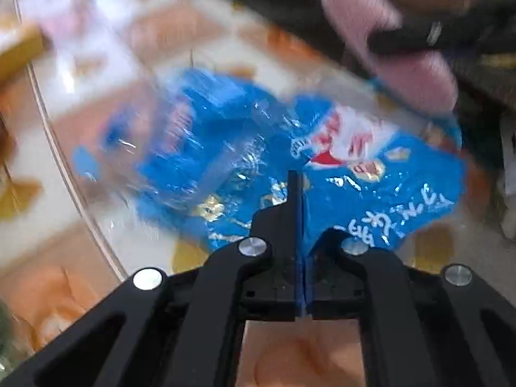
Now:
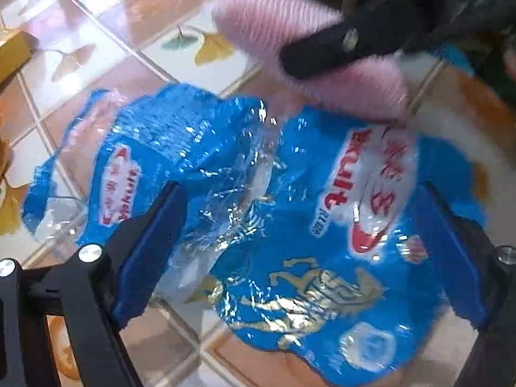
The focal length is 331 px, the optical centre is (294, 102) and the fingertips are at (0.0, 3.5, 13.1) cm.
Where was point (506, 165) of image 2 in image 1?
[481, 222]
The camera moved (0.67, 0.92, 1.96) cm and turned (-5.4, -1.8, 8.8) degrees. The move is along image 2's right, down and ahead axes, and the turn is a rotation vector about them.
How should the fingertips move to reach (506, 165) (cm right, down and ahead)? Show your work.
In image 1: (481, 222)
Lens distortion: too large to triangulate
Depth ≈ 17.9 cm
Right of the camera ≈ 13.7 cm
Down from the camera ≈ 4.0 cm
Offset = (right, down, depth) - fingertips = (13.7, 4.0, 17.9) - (0.0, 3.5, 13.1) = (13.7, 0.5, 4.8) cm
Between the fingers? no
